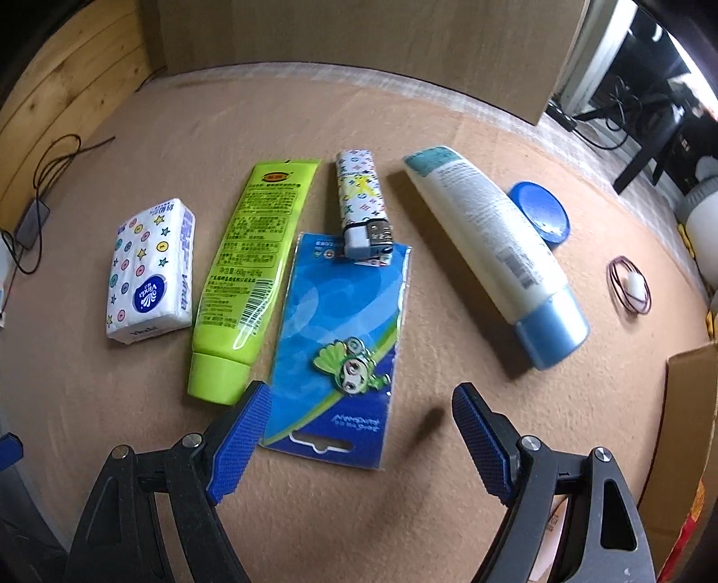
The depth of the blue pin card located at 334,341 is 124 mm.
The depth of pixel 366,361 is 121 mm.
The z-distance from the camera to pixel 141,283 is 109 mm.
